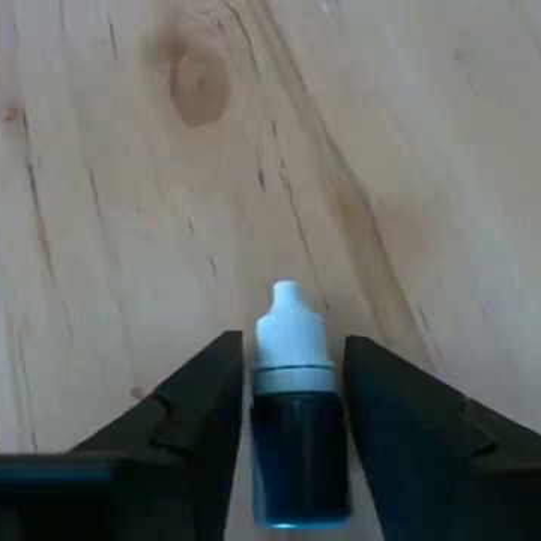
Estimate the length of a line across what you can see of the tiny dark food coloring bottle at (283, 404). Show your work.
Real size ≈ 1.7 cm
Endpoints: (252, 406), (340, 402)
Apparent size = √((340 - 252)² + (406 - 402)²) = 88 px
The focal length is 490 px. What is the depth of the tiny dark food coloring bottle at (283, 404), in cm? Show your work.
Distance from the camera = focal length · real size / apparent size = 490 · 1.7 / 88 = 9.5 cm
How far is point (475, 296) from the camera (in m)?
0.122
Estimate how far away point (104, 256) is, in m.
0.115
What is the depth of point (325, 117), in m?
0.137
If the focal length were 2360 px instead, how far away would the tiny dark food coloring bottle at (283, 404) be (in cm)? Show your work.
Distance from the camera = focal length · real size / apparent size = 2360 · 1.7 / 88 = 45.6 cm
